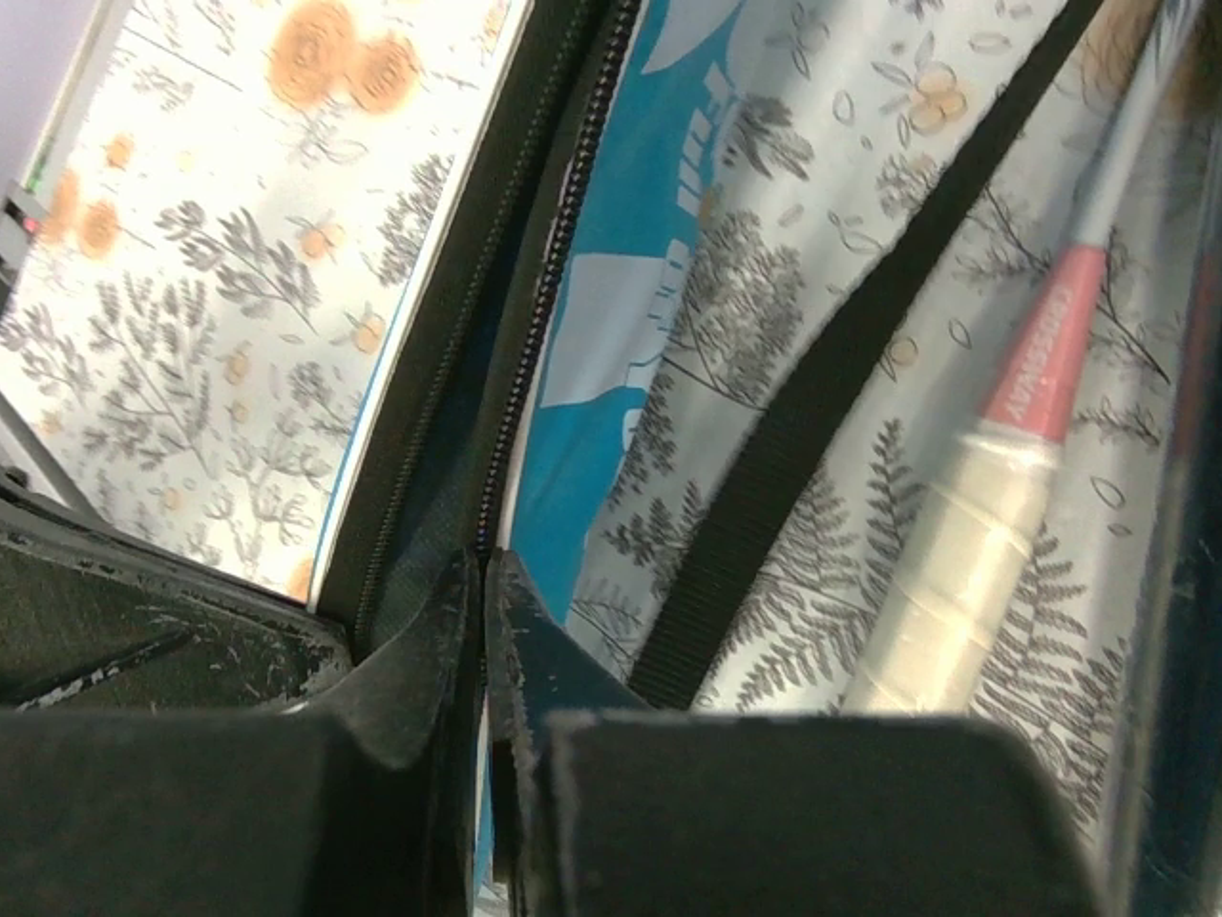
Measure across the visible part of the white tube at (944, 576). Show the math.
Actual span ≈ 2.7 cm
Edges: (900, 558), (1006, 601)
Span in the image = √((1006 - 900)² + (601 - 558)²) = 114 px
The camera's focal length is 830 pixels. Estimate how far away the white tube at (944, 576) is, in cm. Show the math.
Distance from the camera = focal length × actual span / span in the image = 830 × 2.7 / 114 = 19.7 cm
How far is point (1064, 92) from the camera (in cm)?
20.4
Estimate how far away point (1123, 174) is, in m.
0.19
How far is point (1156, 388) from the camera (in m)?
0.19
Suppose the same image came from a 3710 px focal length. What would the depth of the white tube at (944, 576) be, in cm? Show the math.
Distance from the camera = focal length × actual span / span in the image = 3710 × 2.7 / 114 = 87.9 cm
